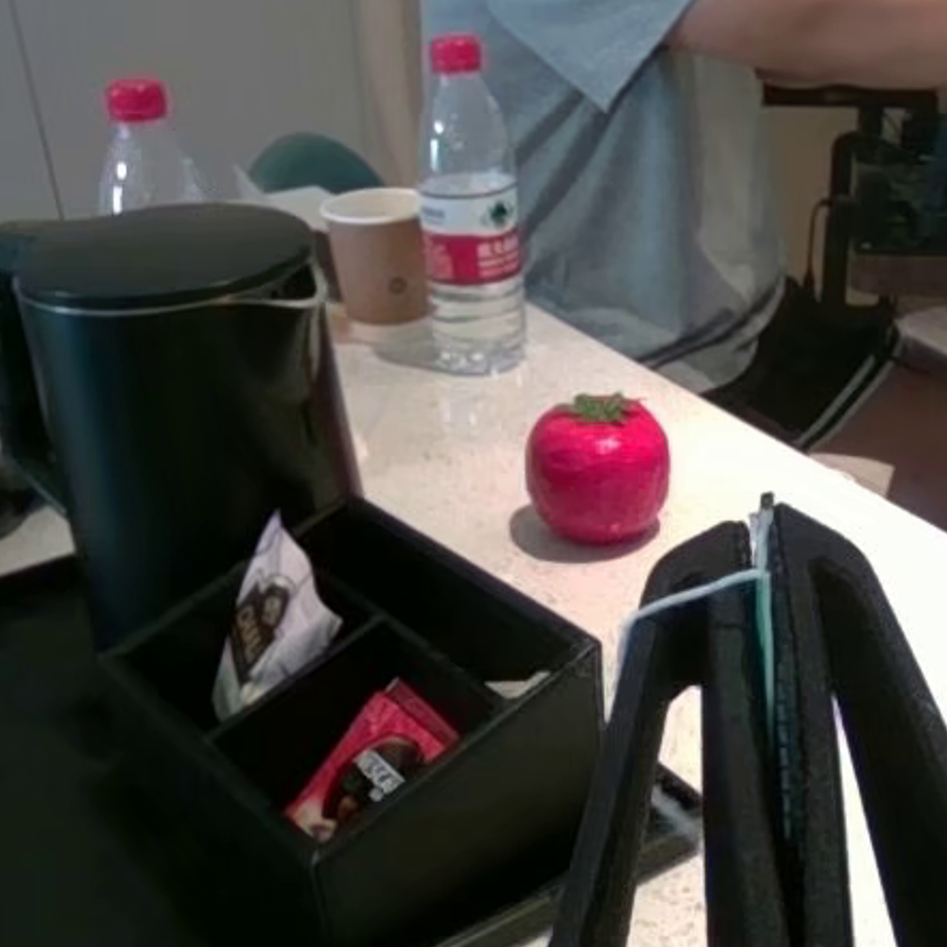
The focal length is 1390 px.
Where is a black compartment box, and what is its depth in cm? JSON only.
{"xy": [356, 896], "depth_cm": 44.8}
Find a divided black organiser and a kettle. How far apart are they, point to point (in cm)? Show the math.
Divided black organiser: at (196, 939), depth ≈ 49.0 cm
Kettle: at (148, 313), depth ≈ 52.9 cm
Difference across the image ≈ 23.2 cm
Depth difference = 52.9 - 49.0 = 3.9 cm
Total distance = sqrt(difference across the image^2 + depth difference^2) = sqrt(23.2^2 + 3.9^2) = 23.5 cm
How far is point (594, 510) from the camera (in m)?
0.71
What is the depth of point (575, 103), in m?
1.28
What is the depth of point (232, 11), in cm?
216.0
